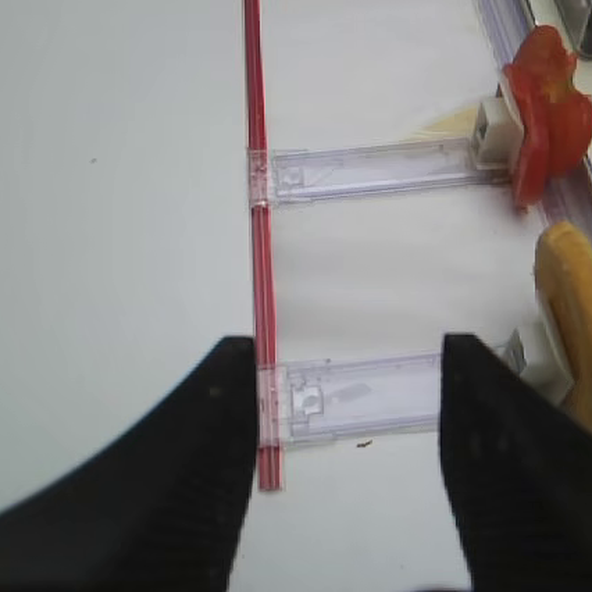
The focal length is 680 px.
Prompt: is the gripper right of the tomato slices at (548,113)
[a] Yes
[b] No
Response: [b] No

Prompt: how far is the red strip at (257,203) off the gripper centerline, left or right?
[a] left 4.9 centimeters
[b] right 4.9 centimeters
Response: [a] left 4.9 centimeters

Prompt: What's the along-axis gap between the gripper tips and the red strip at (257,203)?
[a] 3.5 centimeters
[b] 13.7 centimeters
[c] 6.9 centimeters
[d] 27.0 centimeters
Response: [d] 27.0 centimeters

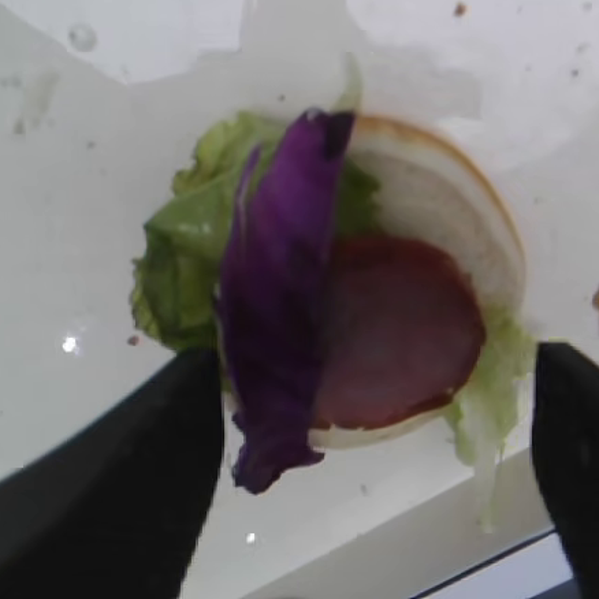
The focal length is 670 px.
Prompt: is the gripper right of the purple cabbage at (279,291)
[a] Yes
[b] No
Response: [a] Yes

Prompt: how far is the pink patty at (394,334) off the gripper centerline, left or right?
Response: Right 0.4 centimeters

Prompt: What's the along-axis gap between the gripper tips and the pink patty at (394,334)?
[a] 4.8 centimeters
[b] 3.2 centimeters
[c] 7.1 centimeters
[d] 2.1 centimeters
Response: [b] 3.2 centimeters

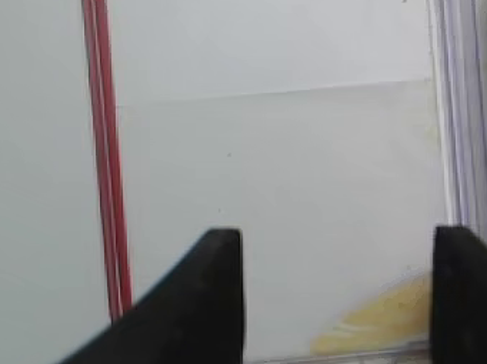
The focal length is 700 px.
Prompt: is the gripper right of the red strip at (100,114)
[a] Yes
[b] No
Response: [a] Yes

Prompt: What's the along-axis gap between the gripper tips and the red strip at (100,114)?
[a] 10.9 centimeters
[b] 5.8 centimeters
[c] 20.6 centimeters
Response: [c] 20.6 centimeters

